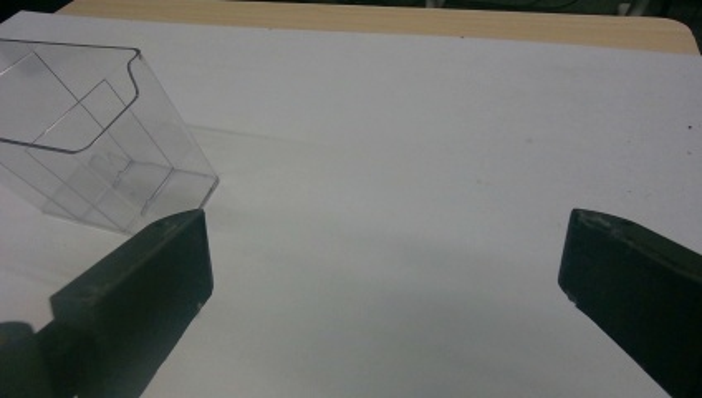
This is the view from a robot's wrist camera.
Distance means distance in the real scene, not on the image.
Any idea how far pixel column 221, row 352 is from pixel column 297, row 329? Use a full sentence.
Pixel column 221, row 352 and pixel column 297, row 329 are 4.1 cm apart.
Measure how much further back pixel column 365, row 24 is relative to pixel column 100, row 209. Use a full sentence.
In this image, pixel column 365, row 24 is behind pixel column 100, row 209 by roughly 19.0 cm.
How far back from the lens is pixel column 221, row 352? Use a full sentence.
Along the camera's viewing axis, pixel column 221, row 352 is 18.8 cm out.
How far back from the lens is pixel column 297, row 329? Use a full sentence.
In camera coordinates, pixel column 297, row 329 has a depth of 19.1 cm.
